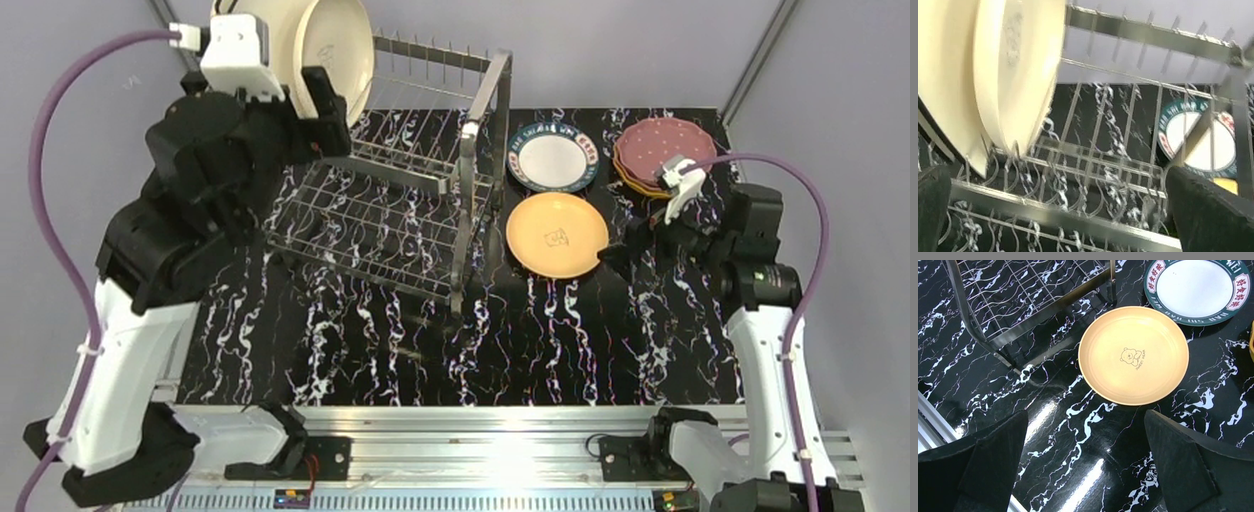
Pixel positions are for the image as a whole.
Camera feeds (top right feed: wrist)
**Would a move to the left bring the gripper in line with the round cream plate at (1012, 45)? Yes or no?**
Yes.

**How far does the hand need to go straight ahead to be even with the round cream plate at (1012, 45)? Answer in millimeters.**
I'd say 185mm.

